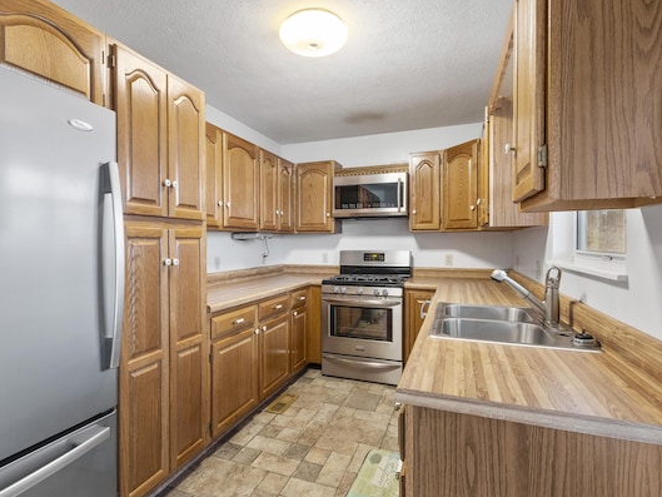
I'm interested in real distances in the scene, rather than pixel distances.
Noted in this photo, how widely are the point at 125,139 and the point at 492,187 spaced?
1.94m

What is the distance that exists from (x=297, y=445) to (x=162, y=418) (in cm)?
89

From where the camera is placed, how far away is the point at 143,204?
59.6 inches

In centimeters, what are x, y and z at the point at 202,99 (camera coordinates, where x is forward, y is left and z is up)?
(190, 73, 84)

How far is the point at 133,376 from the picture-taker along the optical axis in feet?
4.79

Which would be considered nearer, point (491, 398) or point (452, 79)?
point (491, 398)

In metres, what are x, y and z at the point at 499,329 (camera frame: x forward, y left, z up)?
(1.76, -0.83, -0.40)

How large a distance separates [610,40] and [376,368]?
2.77 m

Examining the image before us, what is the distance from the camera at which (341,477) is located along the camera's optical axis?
1.87 metres

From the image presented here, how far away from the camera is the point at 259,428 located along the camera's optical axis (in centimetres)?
233

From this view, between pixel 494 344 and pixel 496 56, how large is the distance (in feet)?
6.09

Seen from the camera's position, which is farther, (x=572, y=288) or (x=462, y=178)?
(x=462, y=178)

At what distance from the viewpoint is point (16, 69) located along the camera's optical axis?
3.46 ft

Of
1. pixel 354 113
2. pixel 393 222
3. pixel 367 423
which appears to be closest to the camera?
pixel 367 423

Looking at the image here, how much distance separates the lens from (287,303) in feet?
9.67

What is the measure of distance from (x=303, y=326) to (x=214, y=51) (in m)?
2.32

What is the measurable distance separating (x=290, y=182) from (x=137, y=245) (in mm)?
2320

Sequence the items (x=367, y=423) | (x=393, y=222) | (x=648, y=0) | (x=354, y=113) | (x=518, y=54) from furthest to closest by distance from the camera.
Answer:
(x=393, y=222), (x=354, y=113), (x=367, y=423), (x=518, y=54), (x=648, y=0)

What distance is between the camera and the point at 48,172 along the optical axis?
103 centimetres

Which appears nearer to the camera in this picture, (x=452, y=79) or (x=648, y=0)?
(x=648, y=0)

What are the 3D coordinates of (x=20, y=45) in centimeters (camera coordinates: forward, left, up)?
(106, 100, 65)

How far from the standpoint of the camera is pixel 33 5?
3.59ft

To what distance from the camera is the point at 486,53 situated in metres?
2.16
